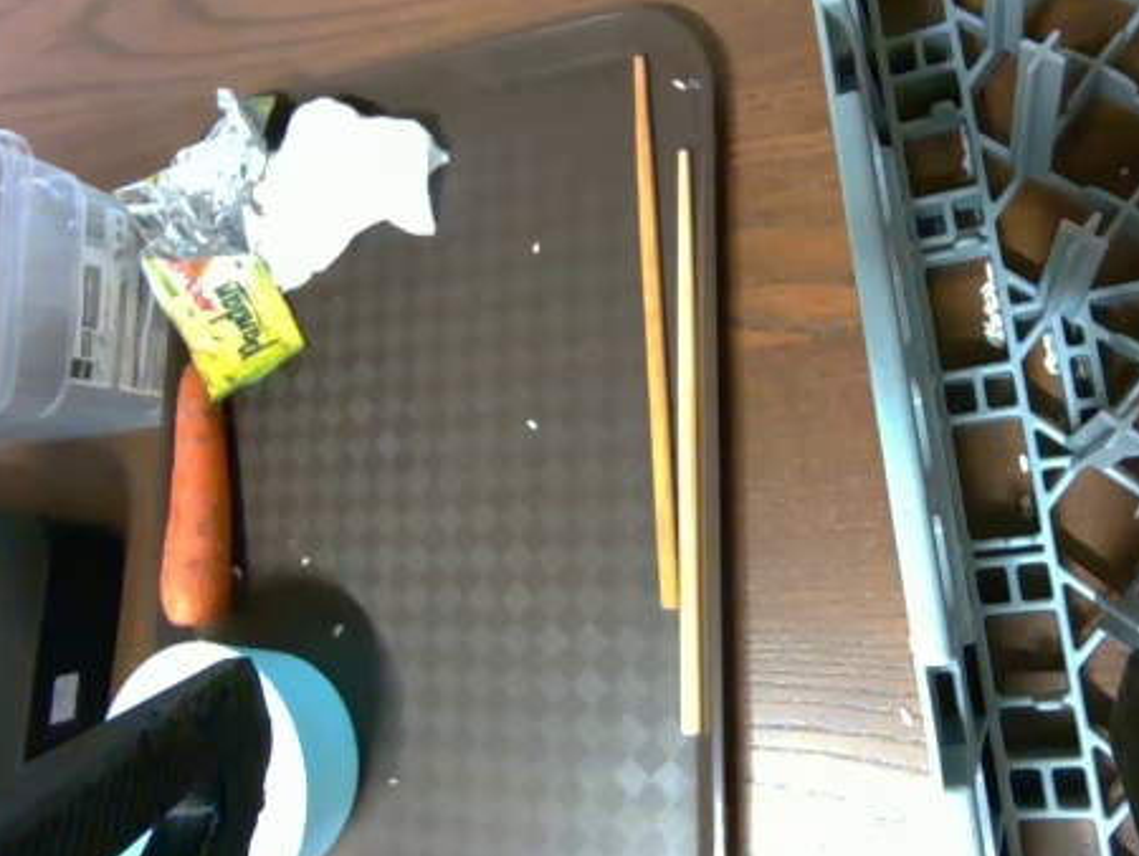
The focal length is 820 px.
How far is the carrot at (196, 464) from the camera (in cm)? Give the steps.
Real span ≈ 12.7 cm
Opposite edges: (196, 371), (196, 626)
Apparent span = 626 - 371 = 255 px
Distance from the camera = focal length · real span / apparent span = 820 · 12.7 / 255 = 40.8 cm
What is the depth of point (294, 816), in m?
0.325
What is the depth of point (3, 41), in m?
0.533
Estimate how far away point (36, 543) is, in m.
0.459
